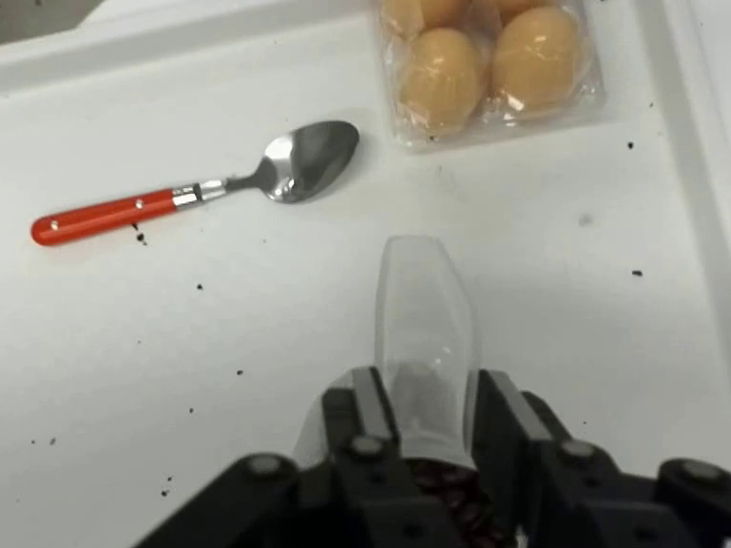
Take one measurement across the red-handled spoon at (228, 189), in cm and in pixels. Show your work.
Physical size: about 15.7 cm
Endpoints: (94, 236), (357, 145)
Apparent size = sqrt((357 - 94)^2 + (236 - 145)^2) = 278 px
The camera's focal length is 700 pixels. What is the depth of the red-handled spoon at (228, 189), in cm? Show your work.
Depth = focal length * physical size / apparent size = 700 * 15.7 / 278 = 39.5 cm
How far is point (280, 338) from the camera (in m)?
0.38
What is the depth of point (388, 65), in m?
0.38
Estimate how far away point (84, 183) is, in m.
0.40
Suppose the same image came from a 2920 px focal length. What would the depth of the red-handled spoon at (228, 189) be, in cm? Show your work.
Depth = focal length * physical size / apparent size = 2920 * 15.7 / 278 = 164.9 cm
